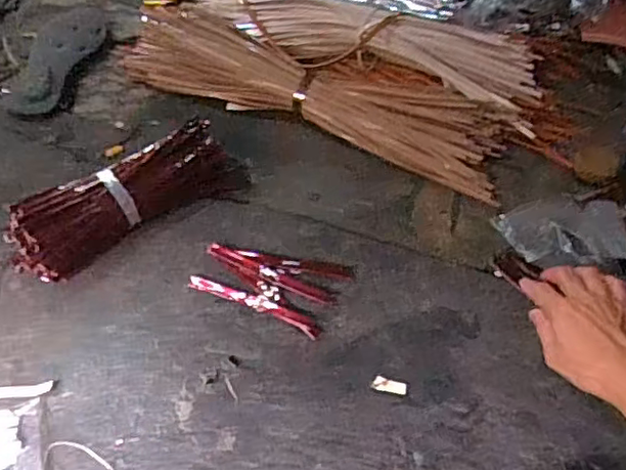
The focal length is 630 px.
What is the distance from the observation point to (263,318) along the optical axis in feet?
2.154

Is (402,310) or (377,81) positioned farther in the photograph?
(377,81)

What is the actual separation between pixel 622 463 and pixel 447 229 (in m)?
0.295

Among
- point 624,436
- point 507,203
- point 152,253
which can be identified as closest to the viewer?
point 624,436

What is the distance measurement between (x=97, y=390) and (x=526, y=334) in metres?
0.436

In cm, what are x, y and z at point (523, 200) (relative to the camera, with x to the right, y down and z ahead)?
(25.8, -4.3, 77.6)

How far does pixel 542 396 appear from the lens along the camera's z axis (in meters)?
0.623

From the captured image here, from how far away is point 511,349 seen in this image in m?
0.649

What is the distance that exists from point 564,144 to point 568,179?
2.71 inches

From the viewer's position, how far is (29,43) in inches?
36.05

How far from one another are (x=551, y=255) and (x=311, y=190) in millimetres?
286

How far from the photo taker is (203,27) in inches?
34.16

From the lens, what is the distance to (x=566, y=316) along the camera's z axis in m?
0.585

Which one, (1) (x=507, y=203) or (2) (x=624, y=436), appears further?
(1) (x=507, y=203)

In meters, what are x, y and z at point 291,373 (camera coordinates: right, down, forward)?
(-0.022, 0.138, 0.631)

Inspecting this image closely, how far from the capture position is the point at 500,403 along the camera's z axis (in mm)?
622

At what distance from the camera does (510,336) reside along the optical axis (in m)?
0.654

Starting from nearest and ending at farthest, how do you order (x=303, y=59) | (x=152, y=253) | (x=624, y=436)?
(x=624, y=436) < (x=152, y=253) < (x=303, y=59)

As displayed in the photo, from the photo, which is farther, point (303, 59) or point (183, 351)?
point (303, 59)

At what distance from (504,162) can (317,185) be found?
0.245 m

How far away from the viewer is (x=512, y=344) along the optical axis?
65.1 centimetres

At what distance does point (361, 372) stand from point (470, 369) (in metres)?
0.110

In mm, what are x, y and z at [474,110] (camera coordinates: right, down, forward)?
(214, -166, 837)
